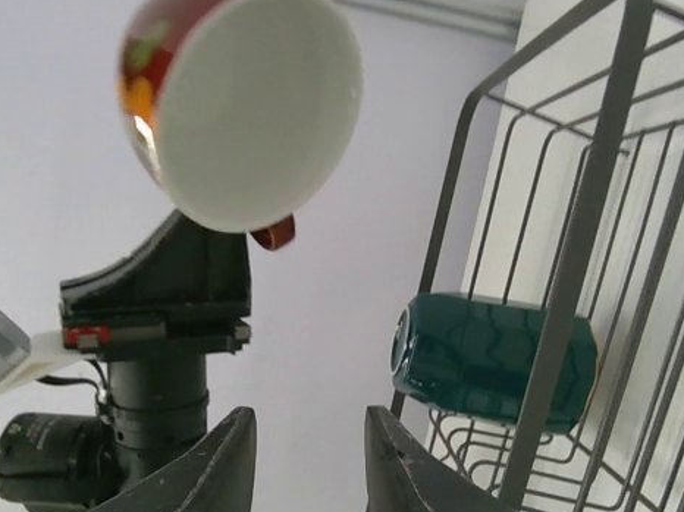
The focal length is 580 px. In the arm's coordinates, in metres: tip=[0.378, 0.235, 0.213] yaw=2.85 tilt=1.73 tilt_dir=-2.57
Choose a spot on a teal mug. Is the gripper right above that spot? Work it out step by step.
Teal mug: at (493, 360)
Going straight down, the gripper lands: right of the image
Error right in the image: about 0.004 m
Error up in the image: about 0.190 m
Image right, in the arm's axes = (cos(yaw), sin(yaw)) = (cos(2.85), sin(2.85)) = (-0.958, 0.287)
Image up, in the arm's axes = (-sin(yaw), cos(yaw)) = (-0.287, -0.958)
Move = error right * image right + error up * image up = 0.004 * (-0.958, 0.287) + 0.190 * (-0.287, -0.958) = (-0.058, -0.181) m
Target = tip + move = (0.378, 0.235) + (-0.058, -0.181) = (0.320, 0.054) m
Length of the move = sqrt((-0.058)^2 + (-0.181)^2) = 0.190 m
Lined up (within 0.02 m)? 0.190 >= 0.02, so no
